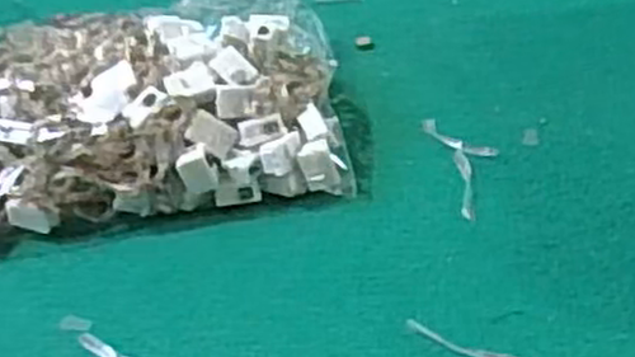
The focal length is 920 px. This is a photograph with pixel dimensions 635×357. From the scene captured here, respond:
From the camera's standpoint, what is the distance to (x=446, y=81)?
634 mm

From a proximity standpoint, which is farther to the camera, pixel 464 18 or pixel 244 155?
pixel 464 18

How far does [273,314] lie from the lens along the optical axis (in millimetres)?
475

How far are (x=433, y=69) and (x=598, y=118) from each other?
133 millimetres

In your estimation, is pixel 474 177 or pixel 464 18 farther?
pixel 464 18

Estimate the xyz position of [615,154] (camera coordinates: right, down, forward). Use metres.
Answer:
(0.179, -0.015, 0.536)

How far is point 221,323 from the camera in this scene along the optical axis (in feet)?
1.563

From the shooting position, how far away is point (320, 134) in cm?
54.5

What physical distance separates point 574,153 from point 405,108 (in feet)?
0.395

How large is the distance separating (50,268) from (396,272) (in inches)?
7.85

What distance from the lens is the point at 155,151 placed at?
532 mm

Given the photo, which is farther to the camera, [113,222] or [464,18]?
[464,18]

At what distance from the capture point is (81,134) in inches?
21.25

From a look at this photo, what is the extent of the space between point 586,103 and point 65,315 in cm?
34.1

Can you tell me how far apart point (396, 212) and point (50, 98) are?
0.216m

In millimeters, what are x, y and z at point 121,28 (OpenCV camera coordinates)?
(-125, -96, 605)

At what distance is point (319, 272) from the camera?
0.495 m

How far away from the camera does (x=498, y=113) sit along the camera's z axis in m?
0.587

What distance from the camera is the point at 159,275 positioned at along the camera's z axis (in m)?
0.515

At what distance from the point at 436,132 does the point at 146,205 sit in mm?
184

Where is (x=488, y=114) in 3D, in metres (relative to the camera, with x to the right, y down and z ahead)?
(0.111, -0.041, 0.588)
